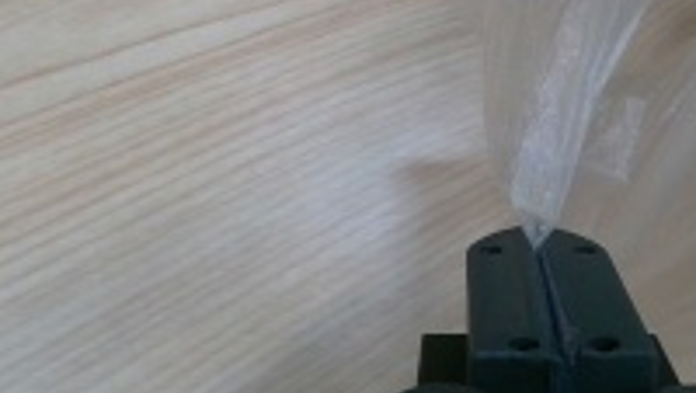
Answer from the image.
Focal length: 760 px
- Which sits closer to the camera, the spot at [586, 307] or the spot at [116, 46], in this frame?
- The spot at [586, 307]
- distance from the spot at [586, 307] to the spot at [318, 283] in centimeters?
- 5.7 cm
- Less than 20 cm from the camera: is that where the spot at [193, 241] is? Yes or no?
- Yes
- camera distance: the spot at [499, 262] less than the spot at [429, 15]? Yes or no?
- Yes
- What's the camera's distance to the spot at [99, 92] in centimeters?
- 15.0 cm
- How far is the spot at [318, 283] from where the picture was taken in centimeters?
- 13.4 cm
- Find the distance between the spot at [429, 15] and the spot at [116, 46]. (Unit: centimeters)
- 6.5 cm
